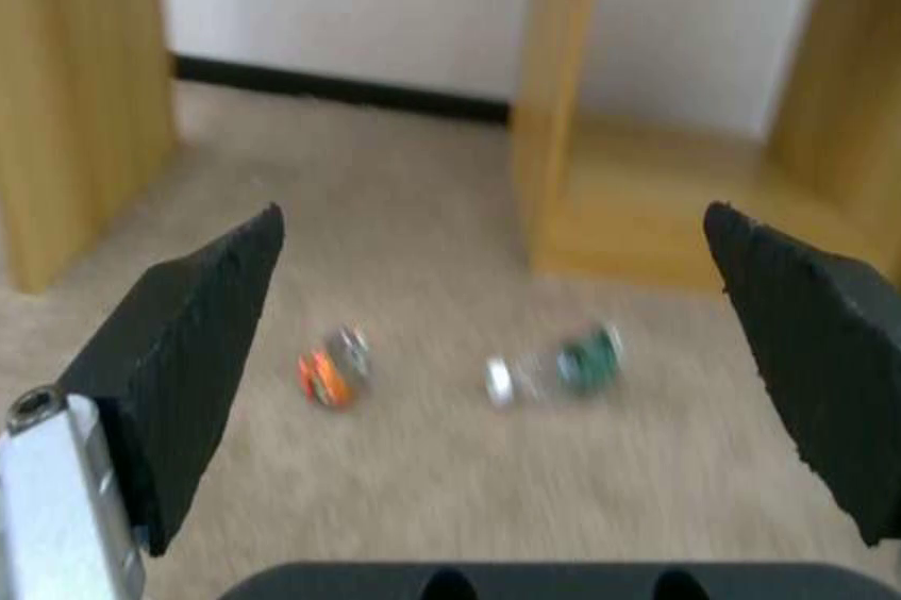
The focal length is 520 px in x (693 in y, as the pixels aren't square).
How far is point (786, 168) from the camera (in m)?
0.967
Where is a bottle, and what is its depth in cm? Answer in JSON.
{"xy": [587, 362], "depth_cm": 57.6}
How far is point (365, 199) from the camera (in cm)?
88.4
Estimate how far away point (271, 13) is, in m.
1.140
